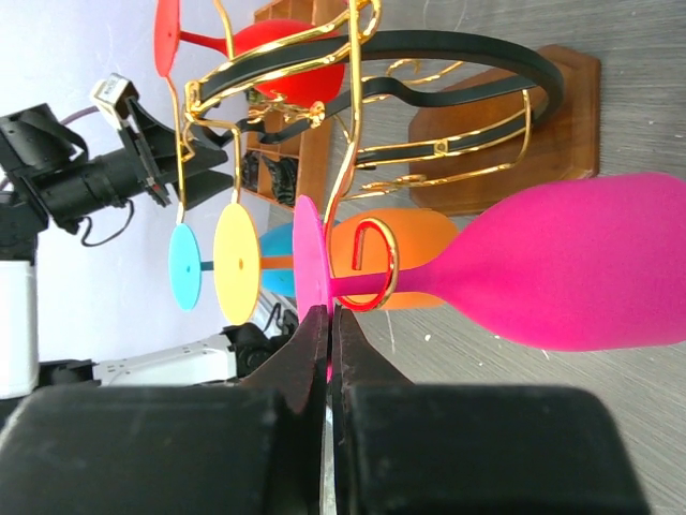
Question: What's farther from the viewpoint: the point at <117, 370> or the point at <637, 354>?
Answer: the point at <117, 370>

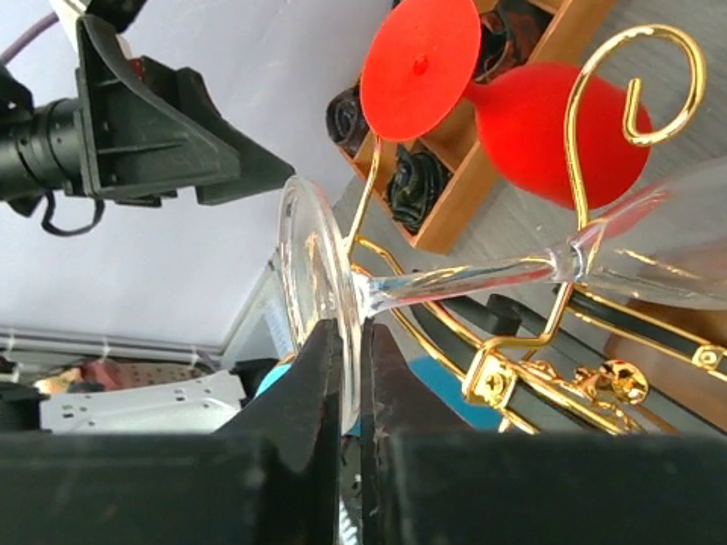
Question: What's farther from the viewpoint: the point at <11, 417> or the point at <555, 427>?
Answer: the point at <11, 417>

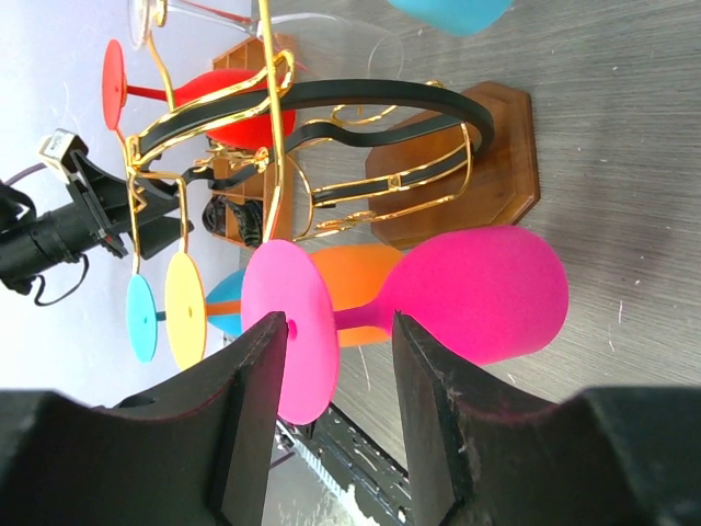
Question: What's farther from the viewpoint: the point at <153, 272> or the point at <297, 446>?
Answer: the point at <153, 272>

